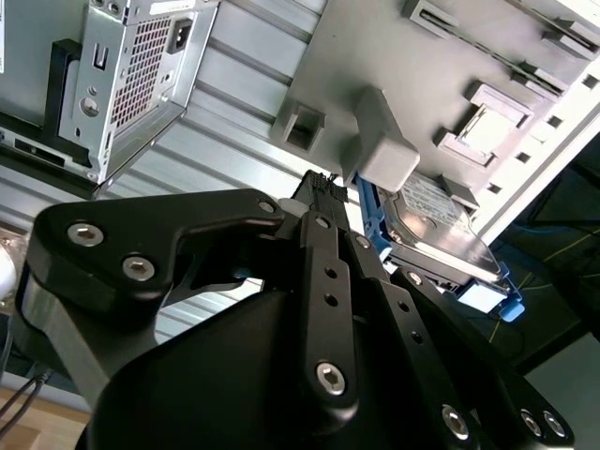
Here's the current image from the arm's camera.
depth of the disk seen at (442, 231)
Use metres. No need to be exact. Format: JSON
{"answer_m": 0.27}
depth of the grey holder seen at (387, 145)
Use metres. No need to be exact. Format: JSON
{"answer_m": 0.21}
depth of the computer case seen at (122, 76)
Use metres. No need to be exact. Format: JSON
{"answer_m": 0.18}
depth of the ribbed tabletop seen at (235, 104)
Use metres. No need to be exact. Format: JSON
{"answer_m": 0.35}
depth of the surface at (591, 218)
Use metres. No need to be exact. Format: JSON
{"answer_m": 1.27}
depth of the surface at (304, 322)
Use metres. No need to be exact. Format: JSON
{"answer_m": 0.07}
